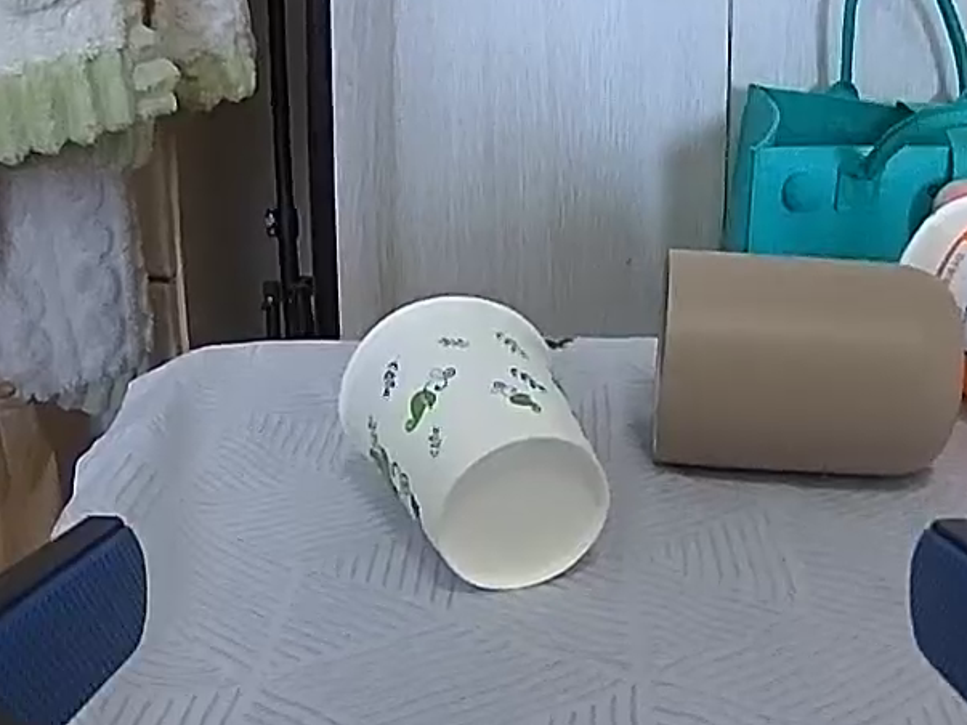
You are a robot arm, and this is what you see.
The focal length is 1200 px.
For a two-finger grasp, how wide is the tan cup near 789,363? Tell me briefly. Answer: 3 in, roughly.
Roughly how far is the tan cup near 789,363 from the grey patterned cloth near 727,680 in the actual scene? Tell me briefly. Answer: Roughly 5 in.
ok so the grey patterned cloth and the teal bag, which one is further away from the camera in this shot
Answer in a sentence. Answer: The teal bag is further away.
